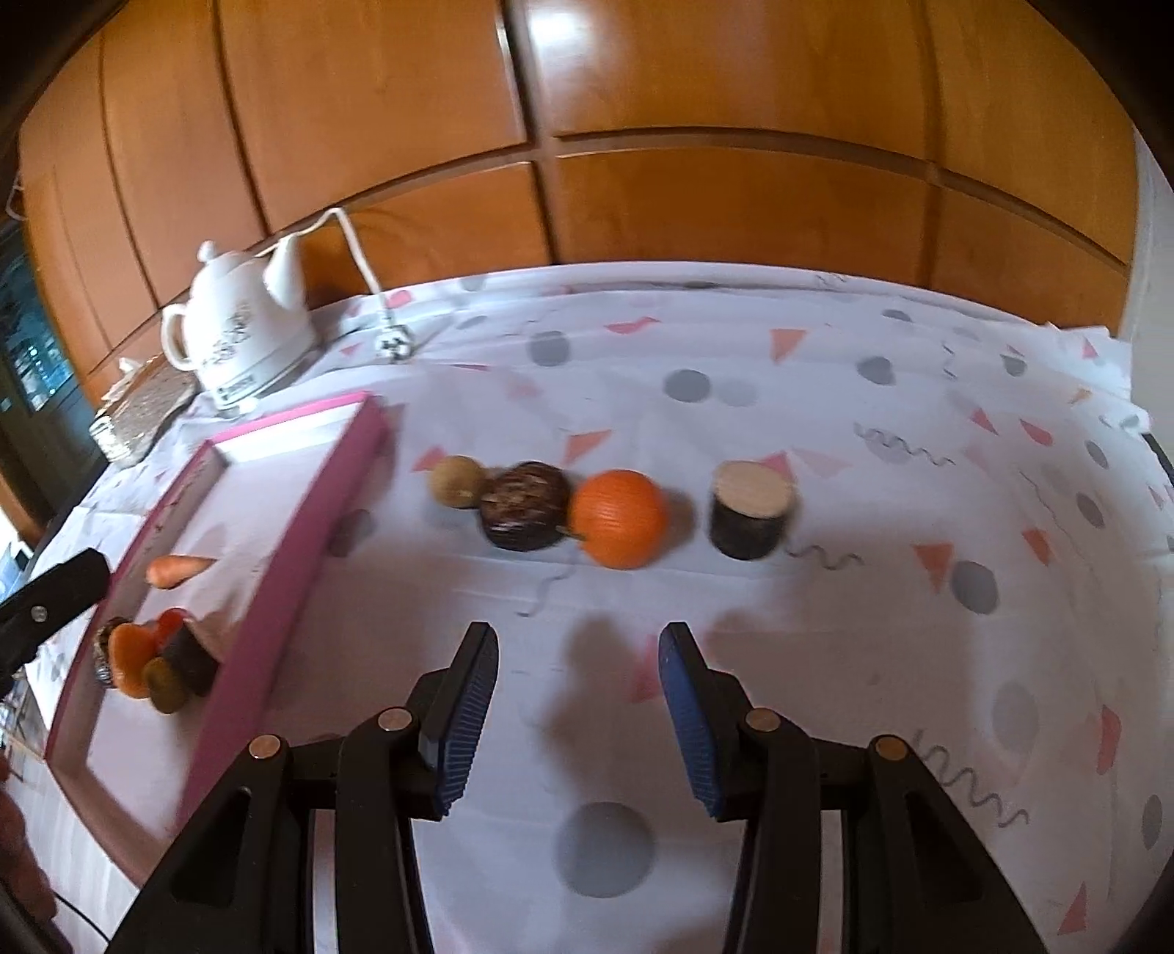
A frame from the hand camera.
In this image, which is closer: the pink tray at [263, 494] or the dark cut cylinder at [752, 505]?
A) the pink tray
B) the dark cut cylinder
B
Quick check: width of the orange fruit at [617, 521]?
A) 1.5 inches
B) 2.2 inches
A
How far away from the viewer does the orange fruit at [617, 521] sit?
A) 9.8 inches
B) 4.2 inches
C) 2.8 inches
D) 6.5 inches
D
